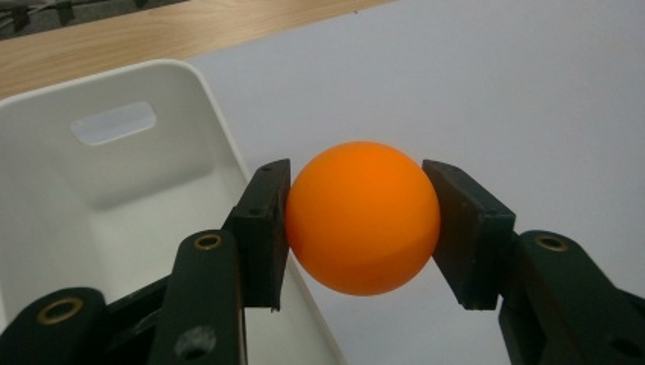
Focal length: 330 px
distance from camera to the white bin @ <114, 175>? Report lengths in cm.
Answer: It's roughly 20.5 cm from the lens.
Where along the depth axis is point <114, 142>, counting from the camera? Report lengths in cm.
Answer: Close to 18.8 cm.
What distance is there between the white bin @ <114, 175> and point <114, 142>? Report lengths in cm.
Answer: It's about 2.8 cm.
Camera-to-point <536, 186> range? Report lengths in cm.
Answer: Approximately 27.5 cm.
